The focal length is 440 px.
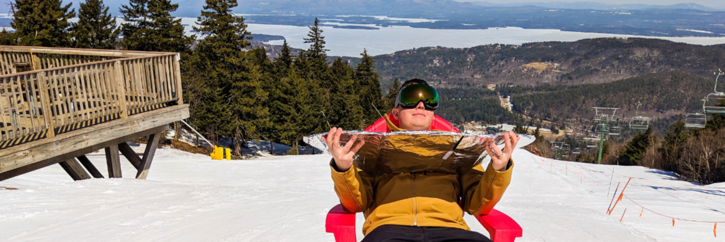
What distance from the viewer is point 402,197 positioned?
2.88 metres

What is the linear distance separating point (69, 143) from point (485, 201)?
5098 millimetres

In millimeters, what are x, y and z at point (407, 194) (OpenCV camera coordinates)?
(298, 485, 2877)

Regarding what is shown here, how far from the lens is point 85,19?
1335 inches

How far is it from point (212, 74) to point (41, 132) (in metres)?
22.7

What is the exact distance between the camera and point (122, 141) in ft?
20.8

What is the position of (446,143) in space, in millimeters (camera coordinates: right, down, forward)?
(496, 133, 2586)

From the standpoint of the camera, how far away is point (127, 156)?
24.2ft

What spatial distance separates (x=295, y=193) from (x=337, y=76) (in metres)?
43.4

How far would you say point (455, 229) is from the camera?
2727mm

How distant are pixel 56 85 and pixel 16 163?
104 cm

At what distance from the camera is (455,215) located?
2.84 m

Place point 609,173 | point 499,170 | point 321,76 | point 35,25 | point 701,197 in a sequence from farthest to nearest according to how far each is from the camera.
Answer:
point 321,76
point 35,25
point 609,173
point 701,197
point 499,170

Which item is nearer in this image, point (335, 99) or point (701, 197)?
point (701, 197)

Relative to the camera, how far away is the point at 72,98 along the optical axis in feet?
18.1

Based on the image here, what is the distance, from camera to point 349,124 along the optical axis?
38531mm

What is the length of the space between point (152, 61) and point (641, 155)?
49790mm

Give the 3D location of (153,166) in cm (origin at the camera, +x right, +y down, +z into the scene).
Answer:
(-471, 103, 988)

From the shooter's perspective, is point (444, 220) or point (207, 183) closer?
point (444, 220)

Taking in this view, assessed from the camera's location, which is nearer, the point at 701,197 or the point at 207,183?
the point at 207,183

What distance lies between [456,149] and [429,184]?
368 millimetres

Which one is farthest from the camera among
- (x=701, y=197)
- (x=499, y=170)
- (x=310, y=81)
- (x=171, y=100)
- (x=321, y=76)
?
(x=321, y=76)

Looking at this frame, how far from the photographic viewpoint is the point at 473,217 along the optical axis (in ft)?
18.0
